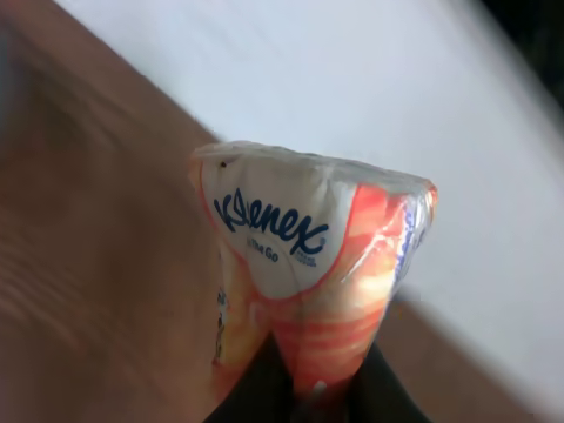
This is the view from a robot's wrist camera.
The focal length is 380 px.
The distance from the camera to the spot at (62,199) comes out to 443 millimeters.
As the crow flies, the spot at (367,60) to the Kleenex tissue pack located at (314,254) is 440 millimeters.
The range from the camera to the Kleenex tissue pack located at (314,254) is 70 millimeters.
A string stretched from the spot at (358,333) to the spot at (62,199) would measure 454 millimeters.
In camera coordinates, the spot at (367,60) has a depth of 454 millimeters.
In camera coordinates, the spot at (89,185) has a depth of 466 millimeters.
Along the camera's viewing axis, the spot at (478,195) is 533 millimeters out.
